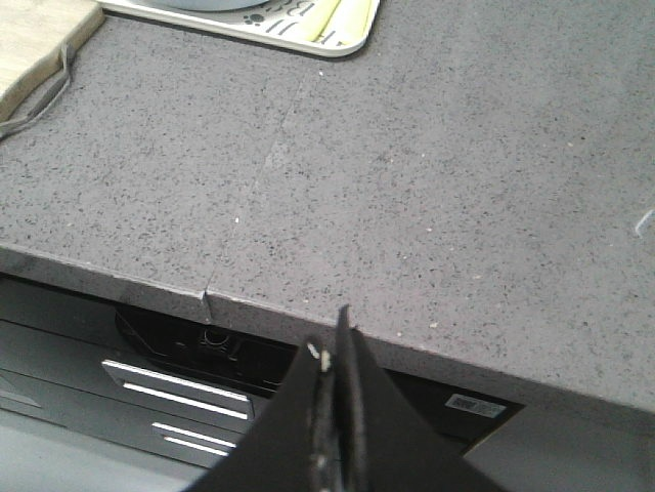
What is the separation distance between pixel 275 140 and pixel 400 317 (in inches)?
6.60

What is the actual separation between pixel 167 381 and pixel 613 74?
0.531 m

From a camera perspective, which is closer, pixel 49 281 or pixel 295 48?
pixel 49 281

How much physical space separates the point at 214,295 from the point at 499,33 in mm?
377

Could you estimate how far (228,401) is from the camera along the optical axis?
21.45 inches

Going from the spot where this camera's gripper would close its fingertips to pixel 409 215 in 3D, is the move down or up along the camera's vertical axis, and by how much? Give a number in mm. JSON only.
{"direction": "up", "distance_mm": 45}

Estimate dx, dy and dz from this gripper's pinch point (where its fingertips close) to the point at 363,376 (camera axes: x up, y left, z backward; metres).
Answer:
(0.006, -0.004, 0.026)

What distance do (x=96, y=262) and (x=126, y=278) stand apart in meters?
0.023

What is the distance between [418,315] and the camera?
0.310 m

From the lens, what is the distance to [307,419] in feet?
0.257

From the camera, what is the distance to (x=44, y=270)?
32.5 centimetres

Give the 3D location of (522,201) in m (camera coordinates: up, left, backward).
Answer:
(0.024, -0.144, -0.368)

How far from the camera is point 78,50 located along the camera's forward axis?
435mm

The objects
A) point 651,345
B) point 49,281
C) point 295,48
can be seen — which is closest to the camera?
point 651,345

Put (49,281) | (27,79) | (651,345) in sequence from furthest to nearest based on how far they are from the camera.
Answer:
(27,79), (49,281), (651,345)

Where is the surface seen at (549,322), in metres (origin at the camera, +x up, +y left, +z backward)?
(-0.054, -0.138, -0.313)

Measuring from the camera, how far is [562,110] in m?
0.429

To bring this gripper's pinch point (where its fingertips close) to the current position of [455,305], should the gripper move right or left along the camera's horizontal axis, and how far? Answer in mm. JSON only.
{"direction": "right", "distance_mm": 79}

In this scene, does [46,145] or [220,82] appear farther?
[220,82]

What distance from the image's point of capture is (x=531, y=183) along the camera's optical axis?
1.241 ft

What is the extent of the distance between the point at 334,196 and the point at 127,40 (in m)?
0.245

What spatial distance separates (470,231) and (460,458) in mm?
296

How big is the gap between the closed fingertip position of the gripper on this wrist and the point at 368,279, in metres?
0.208

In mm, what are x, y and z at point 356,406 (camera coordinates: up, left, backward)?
(-28, -5, -82)

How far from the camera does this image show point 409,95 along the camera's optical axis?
1.405 feet

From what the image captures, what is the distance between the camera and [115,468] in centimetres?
98.7

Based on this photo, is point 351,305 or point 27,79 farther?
point 27,79
